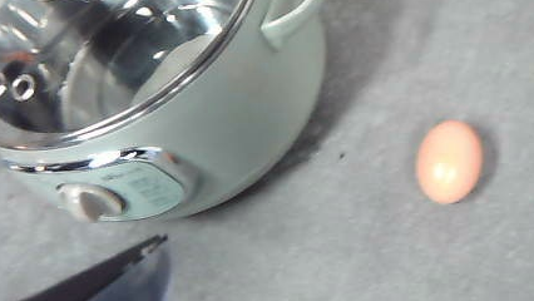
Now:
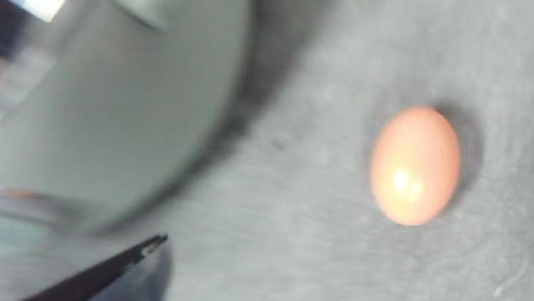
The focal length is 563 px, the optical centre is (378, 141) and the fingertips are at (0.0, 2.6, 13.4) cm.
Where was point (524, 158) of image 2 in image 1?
[529, 162]
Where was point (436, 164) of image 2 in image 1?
[466, 157]
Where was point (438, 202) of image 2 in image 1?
[466, 186]
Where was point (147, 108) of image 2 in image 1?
[261, 109]
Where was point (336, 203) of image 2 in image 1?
[387, 195]
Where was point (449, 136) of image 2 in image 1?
[474, 142]
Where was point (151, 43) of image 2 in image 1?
[271, 62]
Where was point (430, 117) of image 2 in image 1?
[461, 128]
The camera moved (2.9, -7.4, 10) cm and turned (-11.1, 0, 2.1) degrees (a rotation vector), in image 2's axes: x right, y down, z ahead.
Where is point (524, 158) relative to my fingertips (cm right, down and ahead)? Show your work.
Same point in image 1: (529, 162)
Lens distortion: small
Without the rotation = (529, 162) rotated by (11.1, 0, -2.1) degrees = (530, 47)
Shift in y = 47 - 158 = -111 px
Pixels from centre = 47 - 141 = -94 px
Depth = (focal length * move down - pixels from centre * move ahead) / shift = (563 * (-7.4) - (-94) * 10) / (-111) = (-4166.2 - (-940)) / (-111) = -3226.2 / (-111) = 29.1 cm
Right of the camera = (x - centre x) * depth / focal length = (524 - 378) * 29.1 / 563 = 7.5 cm
Down from the camera = (y - centre y) * depth / focal length = (158 - 141) * 29.1 / 563 = 0.9 cm
Offset = (right, down, depth) - fingertips = (7.5, 0.9, 29.1) - (0.0, 2.6, 13.4) = (7.5, -1.7, 15.7) cm
Between the fingers? no
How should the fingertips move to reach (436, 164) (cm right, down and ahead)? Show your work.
Same point in image 1: (466, 157)
Lens distortion: small
Without the rotation = (466, 157) rotated by (11.1, 0, -2.1) degrees = (466, 44)
Shift in y = 44 - 164 = -120 px
Pixels from centre = 44 - 141 = -97 px
Depth = (focal length * move down - pixels from centre * move ahead) / shift = (563 * (-7.4) - (-97) * 10) / (-120) = (-4166.2 - (-970)) / (-120) = -3196.2 / (-120) = 26.6 cm
Right of the camera = (x - centre x) * depth / focal length = (436 - 378) * 26.6 / 563 = 2.7 cm
Down from the camera = (y - centre y) * depth / focal length = (164 - 141) * 26.6 / 563 = 1.1 cm
Offset = (right, down, depth) - fingertips = (2.7, 1.1, 26.6) - (0.0, 2.6, 13.4) = (2.7, -1.5, 13.2) cm
Between the fingers? no
